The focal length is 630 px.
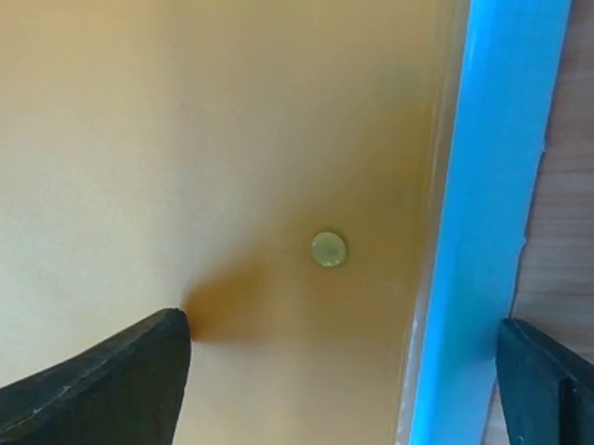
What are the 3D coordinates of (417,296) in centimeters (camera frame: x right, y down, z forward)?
(2.6, 1.6, 13.3)

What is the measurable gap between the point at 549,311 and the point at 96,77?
11.7 cm

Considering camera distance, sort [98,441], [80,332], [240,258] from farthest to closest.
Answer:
1. [80,332]
2. [240,258]
3. [98,441]

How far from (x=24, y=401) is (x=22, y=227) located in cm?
8.3

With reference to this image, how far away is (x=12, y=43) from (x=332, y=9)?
8.0 cm

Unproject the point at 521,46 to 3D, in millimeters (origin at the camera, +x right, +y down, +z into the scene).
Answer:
(42, -33, 115)

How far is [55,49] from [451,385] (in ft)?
0.389

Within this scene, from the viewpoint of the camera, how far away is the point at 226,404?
0.161 metres

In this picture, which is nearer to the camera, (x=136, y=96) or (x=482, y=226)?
(x=482, y=226)

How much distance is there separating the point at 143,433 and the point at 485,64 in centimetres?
9.4

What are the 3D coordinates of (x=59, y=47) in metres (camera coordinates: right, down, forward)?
(-0.054, -0.040, 0.153)

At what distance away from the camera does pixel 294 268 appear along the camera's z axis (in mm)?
143

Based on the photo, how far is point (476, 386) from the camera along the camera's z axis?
0.145 m

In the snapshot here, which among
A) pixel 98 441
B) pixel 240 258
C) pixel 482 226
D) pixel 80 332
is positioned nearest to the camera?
pixel 98 441

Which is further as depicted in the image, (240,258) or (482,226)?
(240,258)

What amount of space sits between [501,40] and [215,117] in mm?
63

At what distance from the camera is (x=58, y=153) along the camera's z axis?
0.523 feet

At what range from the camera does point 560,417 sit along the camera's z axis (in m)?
0.092

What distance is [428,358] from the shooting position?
5.16 inches

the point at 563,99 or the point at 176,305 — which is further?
the point at 176,305

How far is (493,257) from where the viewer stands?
13.1 cm

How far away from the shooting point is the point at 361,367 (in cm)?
14.4

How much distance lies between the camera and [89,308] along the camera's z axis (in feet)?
0.548
